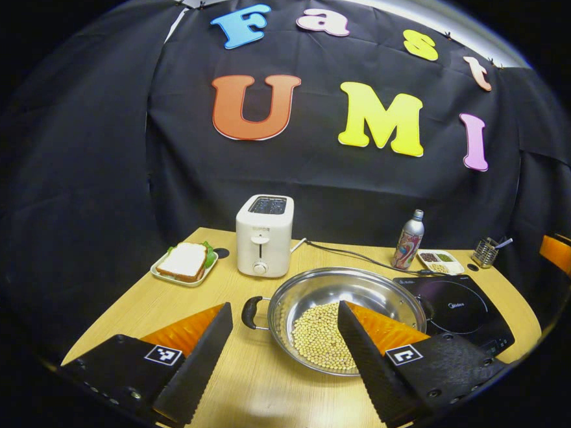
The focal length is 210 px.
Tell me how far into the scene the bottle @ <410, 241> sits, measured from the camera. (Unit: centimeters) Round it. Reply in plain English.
The estimated depth of the bottle @ <410, 241> from the camera is 46 centimeters.
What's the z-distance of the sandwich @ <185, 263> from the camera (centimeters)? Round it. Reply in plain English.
The estimated depth of the sandwich @ <185, 263> from the camera is 41 centimeters.
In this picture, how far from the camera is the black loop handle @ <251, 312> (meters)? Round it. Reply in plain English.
The black loop handle @ <251, 312> has a depth from the camera of 0.27 meters.
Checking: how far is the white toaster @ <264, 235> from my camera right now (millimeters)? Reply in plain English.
The z-distance from the camera to the white toaster @ <264, 235> is 404 millimeters.
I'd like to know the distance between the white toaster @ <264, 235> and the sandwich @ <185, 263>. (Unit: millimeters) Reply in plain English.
The Euclidean distance from the white toaster @ <264, 235> to the sandwich @ <185, 263> measures 194 millimeters.
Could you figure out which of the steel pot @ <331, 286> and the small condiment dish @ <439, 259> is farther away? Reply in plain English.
Of the steel pot @ <331, 286> and the small condiment dish @ <439, 259>, the one with the larger depth is the small condiment dish.
